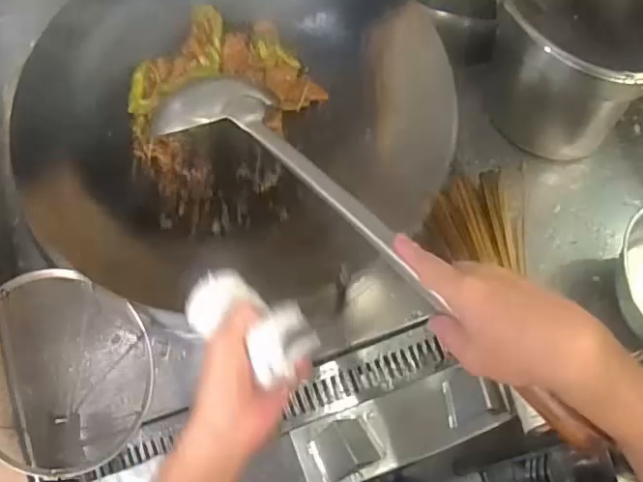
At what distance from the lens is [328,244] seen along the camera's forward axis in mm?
698

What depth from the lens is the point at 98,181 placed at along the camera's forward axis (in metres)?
0.588

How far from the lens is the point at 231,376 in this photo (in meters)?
0.423

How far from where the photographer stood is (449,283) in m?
0.377

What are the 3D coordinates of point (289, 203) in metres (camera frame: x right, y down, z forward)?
(-0.036, -0.043, 0.687)

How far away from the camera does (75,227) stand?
55.3 cm

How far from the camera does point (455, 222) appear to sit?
672mm

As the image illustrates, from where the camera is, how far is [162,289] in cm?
57.5

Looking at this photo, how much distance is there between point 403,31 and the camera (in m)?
0.597

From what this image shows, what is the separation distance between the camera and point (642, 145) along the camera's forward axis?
0.782 metres

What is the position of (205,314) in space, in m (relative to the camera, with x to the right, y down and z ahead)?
(-0.092, 0.058, 0.463)

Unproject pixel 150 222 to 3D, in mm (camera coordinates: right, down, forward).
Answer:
(-178, -21, 603)
